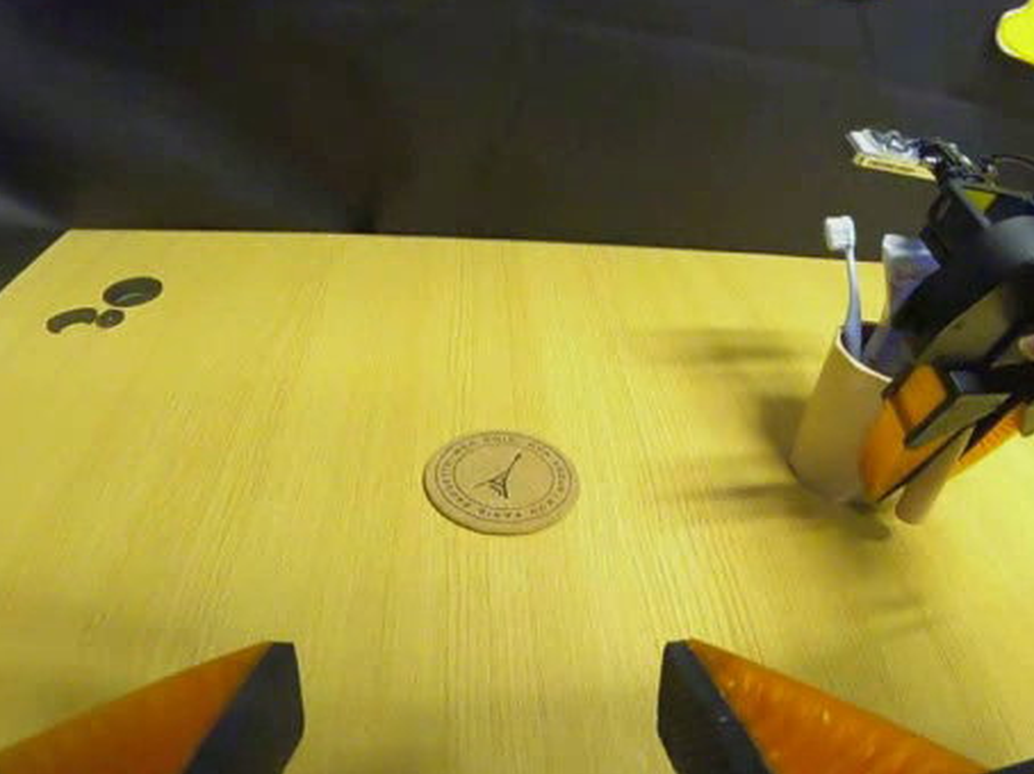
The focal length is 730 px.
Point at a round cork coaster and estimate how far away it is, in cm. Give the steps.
Pixel: (502, 483)
Endpoints: (424, 483), (575, 483)
Size in pixels = 575 − 424 = 151 px
Real size ≈ 8.9 cm
Distance = focal length × real size ÷ size in pixels = 730 × 8.9 ÷ 151 = 43.0 cm
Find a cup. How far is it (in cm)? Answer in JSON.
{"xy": [841, 422], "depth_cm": 39.3}
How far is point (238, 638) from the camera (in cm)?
30.4
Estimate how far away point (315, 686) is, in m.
0.287
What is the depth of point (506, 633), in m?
0.325
